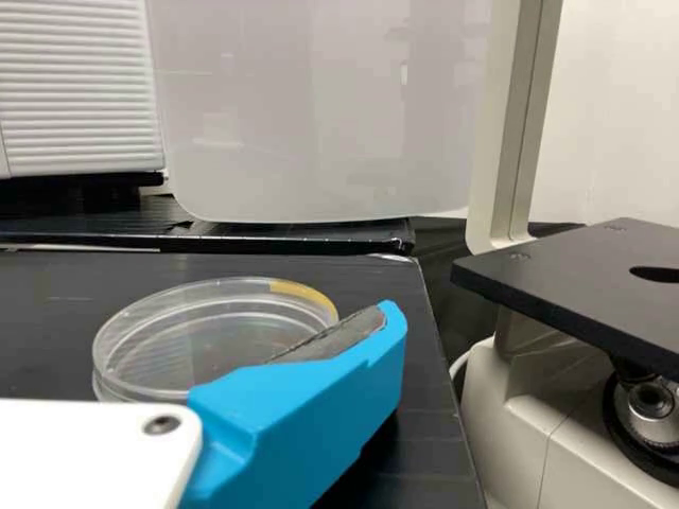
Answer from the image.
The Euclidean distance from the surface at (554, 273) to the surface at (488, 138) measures 11.4 cm.
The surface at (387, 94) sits 38.3 cm from the camera.
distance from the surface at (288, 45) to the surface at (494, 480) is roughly 32.7 cm
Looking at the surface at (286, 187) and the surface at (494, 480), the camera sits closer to the surface at (494, 480).
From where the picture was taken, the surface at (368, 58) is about 37.1 cm away.
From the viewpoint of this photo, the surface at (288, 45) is 35.7 cm away.
